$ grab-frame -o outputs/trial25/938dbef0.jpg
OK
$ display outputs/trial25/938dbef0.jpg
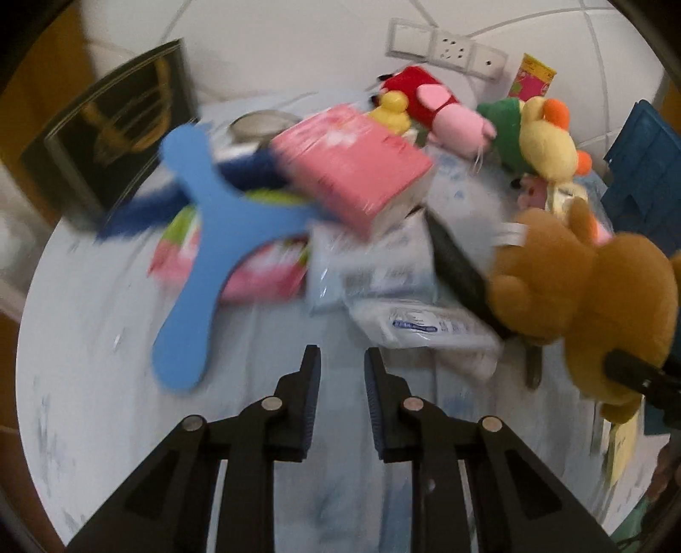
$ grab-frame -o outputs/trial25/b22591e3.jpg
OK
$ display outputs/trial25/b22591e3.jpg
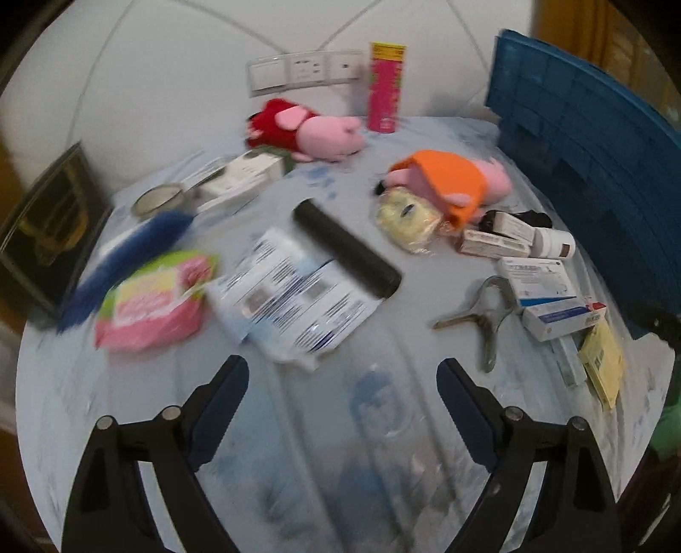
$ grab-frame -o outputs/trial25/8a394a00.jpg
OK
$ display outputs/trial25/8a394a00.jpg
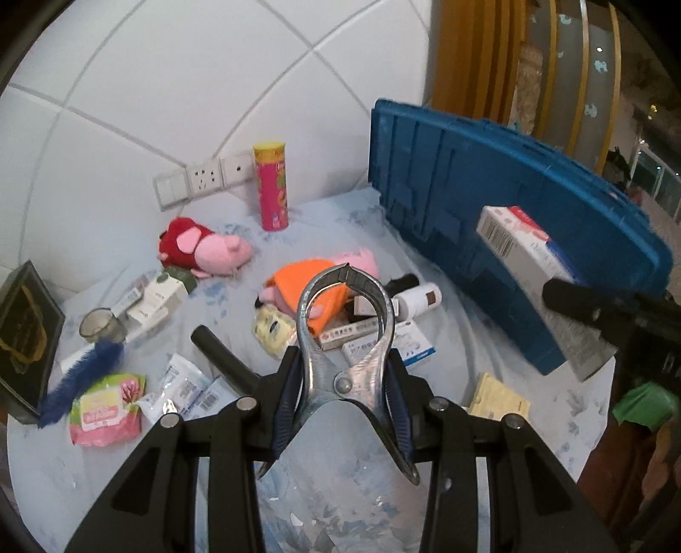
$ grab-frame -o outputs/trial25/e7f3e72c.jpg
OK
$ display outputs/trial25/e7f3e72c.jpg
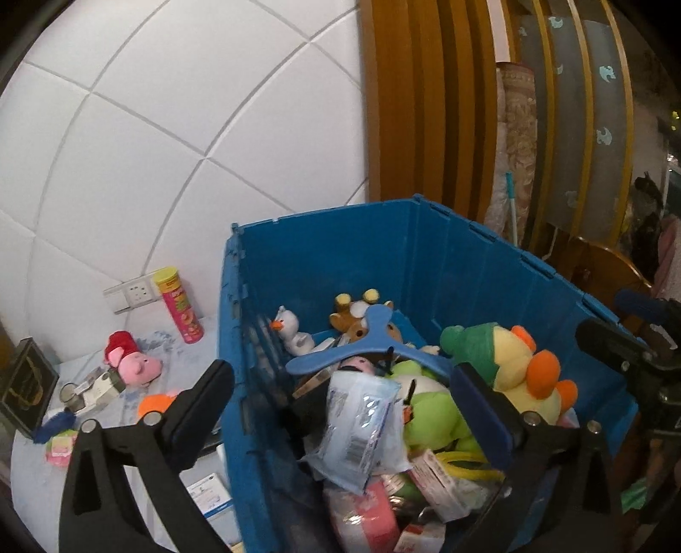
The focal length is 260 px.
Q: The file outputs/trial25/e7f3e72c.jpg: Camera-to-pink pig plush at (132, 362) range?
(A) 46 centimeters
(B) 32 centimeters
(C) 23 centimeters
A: (A) 46 centimeters
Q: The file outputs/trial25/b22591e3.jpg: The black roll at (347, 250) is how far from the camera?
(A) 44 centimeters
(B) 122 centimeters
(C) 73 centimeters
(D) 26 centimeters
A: (D) 26 centimeters
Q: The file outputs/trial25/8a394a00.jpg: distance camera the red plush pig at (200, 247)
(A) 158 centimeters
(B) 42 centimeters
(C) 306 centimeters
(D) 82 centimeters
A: (B) 42 centimeters
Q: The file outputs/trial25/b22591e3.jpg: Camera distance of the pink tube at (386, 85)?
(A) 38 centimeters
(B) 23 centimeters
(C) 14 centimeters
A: (A) 38 centimeters
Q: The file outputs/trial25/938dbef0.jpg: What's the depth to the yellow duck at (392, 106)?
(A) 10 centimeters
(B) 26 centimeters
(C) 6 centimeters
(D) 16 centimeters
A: (B) 26 centimeters
